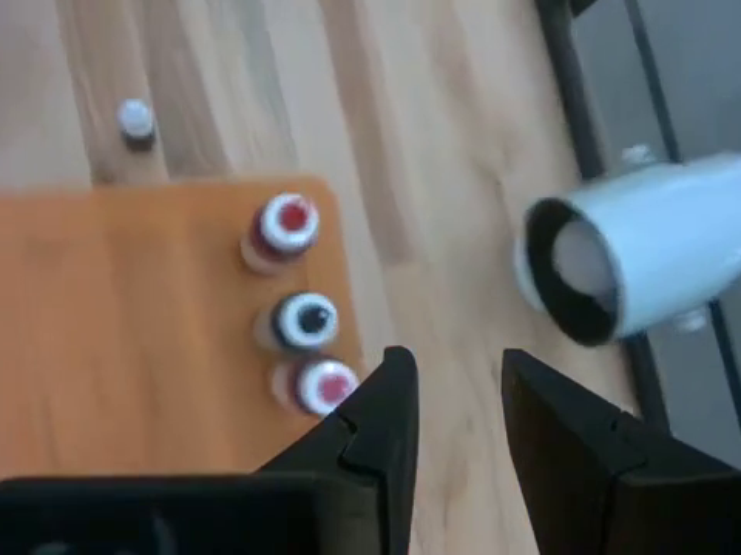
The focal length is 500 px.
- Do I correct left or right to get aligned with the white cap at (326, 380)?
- Left
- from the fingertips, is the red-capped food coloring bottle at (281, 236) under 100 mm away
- No
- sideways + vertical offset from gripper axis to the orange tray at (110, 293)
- 196 mm left, 59 mm down
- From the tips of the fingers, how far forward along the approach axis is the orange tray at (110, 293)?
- ~188 mm
